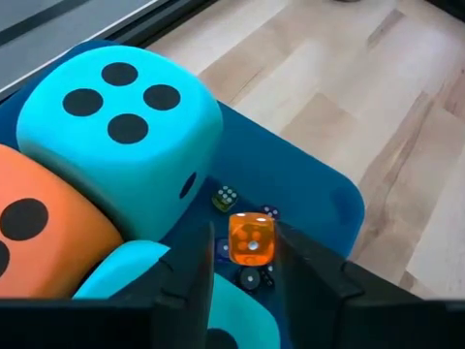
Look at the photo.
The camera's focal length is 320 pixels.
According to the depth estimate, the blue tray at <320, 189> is 17.8 centimeters from the camera.
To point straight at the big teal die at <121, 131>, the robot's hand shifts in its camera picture up.
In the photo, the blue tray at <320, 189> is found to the right of the gripper.
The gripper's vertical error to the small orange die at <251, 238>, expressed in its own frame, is 0.1 centimeters down.
